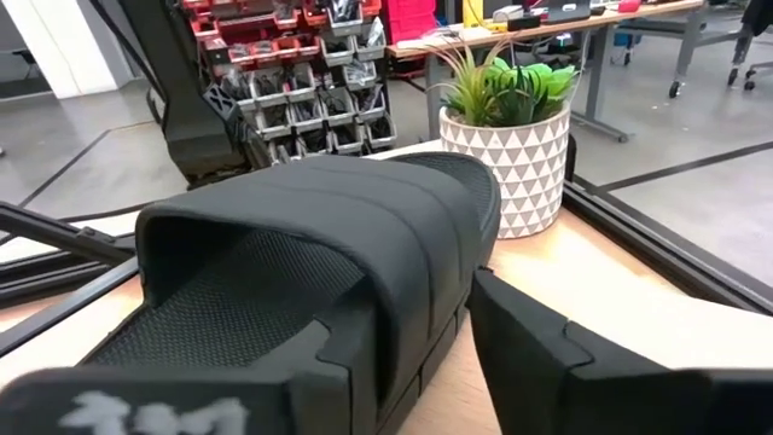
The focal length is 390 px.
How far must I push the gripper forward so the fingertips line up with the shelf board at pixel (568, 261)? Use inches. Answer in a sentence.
The approach-axis offset between the TCP and the shelf board at pixel (568, 261) is 9.5 inches.
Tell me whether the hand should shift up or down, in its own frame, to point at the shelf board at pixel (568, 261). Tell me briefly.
Go down.
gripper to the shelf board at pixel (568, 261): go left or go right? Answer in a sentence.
Horizontally, the shelf board at pixel (568, 261) is offset from the gripper to the right.
